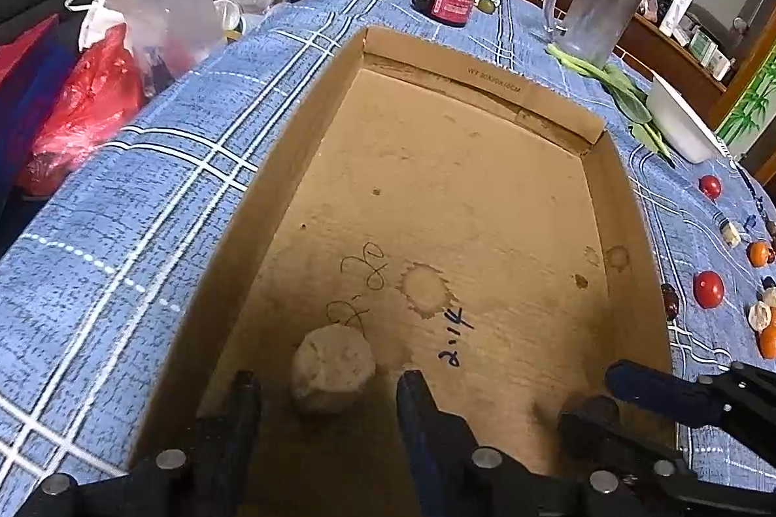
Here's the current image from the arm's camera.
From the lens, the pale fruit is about 12.0 cm away.
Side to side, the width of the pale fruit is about 2.6 cm.
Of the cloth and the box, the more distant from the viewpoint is the box.
